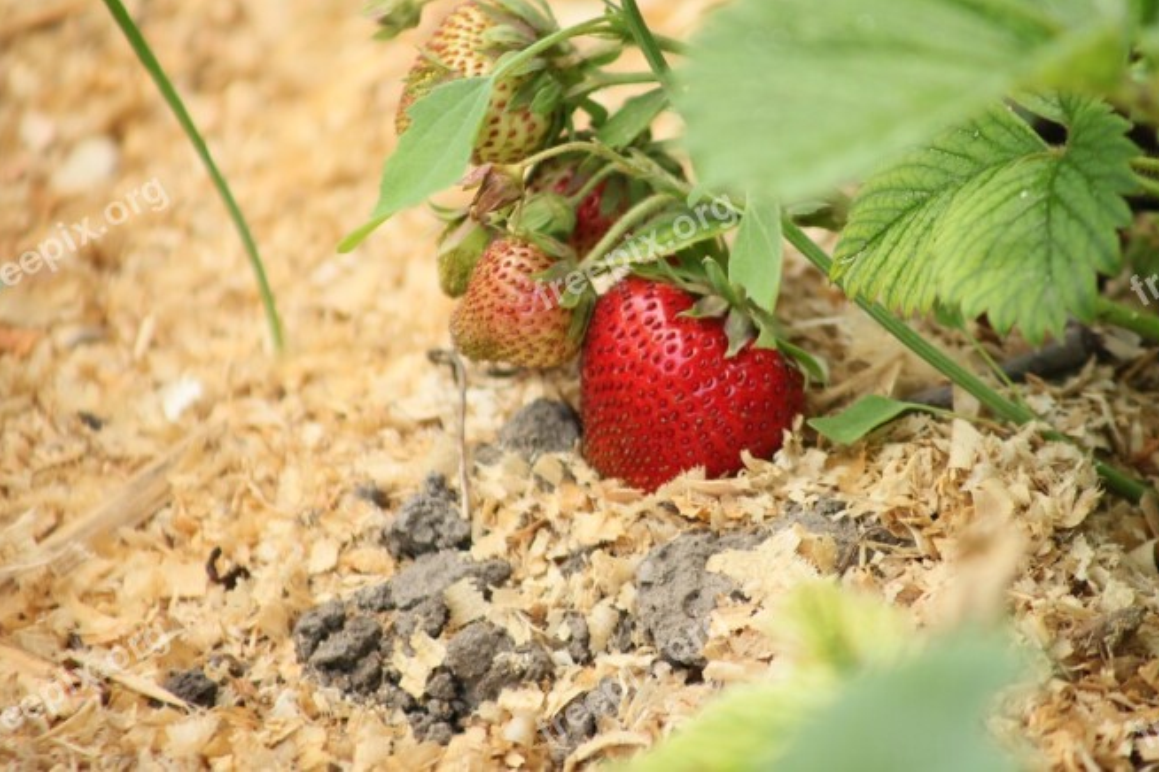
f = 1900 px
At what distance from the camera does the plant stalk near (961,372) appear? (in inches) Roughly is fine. 12 inches
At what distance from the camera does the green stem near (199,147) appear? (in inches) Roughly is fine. 13 inches
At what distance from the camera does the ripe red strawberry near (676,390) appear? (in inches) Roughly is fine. 12 inches
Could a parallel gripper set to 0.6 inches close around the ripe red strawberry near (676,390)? No
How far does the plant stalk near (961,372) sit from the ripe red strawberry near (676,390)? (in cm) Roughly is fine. 5 centimetres
